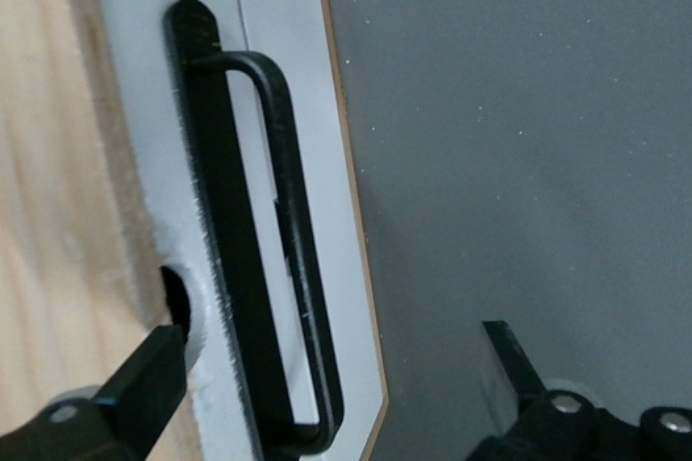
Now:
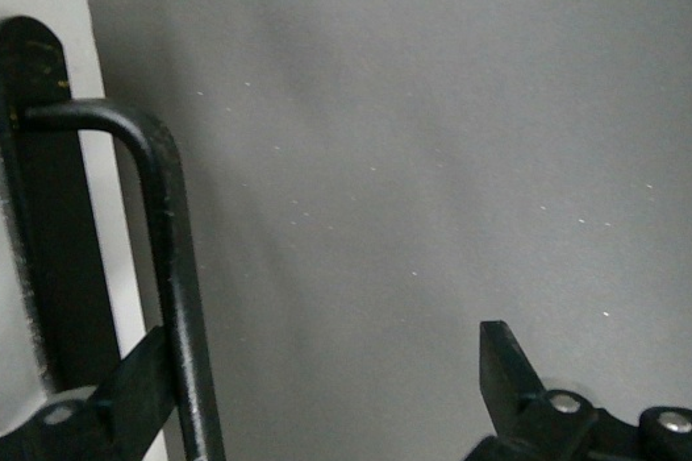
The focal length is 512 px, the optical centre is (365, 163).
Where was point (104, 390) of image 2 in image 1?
on the gripper
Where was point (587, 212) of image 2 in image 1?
out of view
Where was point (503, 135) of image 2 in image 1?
out of view
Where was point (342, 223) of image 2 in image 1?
[682, 157]
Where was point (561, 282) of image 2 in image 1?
out of view
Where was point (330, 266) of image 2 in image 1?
[667, 201]
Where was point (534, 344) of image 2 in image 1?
out of view
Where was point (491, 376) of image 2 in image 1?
on the gripper
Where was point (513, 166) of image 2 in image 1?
out of view
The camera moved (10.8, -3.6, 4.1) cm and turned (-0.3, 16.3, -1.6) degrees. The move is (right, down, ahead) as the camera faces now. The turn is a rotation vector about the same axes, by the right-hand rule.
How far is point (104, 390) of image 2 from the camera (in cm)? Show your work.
Match in image 1: it moves with the camera, so can't triangulate
Estimated depth: about 11.6 cm
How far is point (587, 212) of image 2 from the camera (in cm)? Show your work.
Match in image 1: out of view, so can't triangulate
Estimated depth: about 29.2 cm
